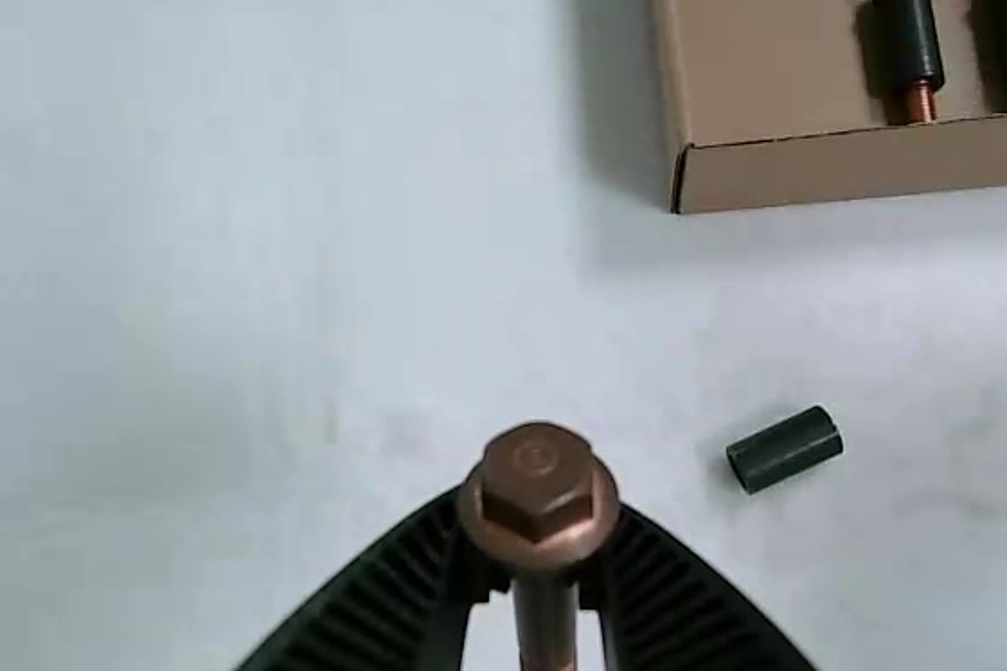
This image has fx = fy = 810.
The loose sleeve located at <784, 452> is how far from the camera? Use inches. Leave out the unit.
10.3

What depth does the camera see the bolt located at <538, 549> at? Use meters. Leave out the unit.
0.111

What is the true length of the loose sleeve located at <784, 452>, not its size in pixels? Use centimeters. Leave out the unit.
3.7

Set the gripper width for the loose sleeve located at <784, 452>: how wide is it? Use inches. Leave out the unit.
0.7

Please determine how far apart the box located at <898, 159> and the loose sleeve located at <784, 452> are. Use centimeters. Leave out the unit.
10.2

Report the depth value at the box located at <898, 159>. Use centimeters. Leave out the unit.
26.4

